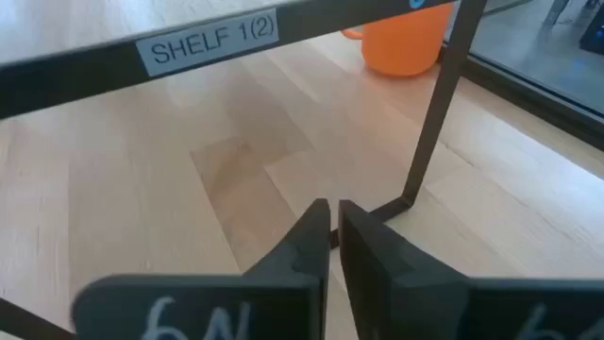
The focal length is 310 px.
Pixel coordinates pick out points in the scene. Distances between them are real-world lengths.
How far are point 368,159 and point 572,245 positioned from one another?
0.14 metres

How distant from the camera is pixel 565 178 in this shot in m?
0.23

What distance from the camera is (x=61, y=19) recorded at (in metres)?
0.08

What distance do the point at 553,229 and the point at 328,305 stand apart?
0.16 meters

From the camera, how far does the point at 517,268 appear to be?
18.7cm

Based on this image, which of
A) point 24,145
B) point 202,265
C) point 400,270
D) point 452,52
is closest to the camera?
point 400,270

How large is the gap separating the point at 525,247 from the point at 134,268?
249 millimetres

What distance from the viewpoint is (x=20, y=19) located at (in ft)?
0.28

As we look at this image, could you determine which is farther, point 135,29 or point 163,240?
point 163,240

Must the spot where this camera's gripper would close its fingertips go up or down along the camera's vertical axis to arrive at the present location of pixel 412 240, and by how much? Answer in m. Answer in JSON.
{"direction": "down", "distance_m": 0.027}

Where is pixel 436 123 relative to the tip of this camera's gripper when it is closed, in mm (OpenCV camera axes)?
(63, -45, 58)

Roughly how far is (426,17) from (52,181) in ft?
1.17

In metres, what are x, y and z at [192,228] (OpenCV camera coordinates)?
(-0.075, 0.039, 0.213)

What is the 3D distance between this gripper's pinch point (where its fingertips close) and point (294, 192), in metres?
0.13

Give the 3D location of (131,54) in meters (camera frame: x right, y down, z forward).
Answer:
(-0.042, -0.029, 0.077)

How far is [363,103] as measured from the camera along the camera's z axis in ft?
1.02

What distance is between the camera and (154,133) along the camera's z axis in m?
0.29

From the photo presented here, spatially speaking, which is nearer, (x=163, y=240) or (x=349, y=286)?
(x=349, y=286)

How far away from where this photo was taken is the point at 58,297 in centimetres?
17.9

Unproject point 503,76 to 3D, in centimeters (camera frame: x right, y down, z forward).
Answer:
(19.6, -9.2, 29.7)

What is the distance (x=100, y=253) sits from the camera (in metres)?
0.20

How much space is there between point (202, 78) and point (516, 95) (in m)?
0.33

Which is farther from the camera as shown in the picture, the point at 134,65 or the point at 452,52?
the point at 452,52

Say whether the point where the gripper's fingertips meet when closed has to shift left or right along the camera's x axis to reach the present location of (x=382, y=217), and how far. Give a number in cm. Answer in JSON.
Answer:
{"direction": "right", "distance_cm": 4.6}

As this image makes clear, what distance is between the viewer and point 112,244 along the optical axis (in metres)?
0.20

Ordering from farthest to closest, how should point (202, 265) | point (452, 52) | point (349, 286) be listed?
point (202, 265), point (452, 52), point (349, 286)

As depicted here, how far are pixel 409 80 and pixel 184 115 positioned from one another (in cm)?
24.0
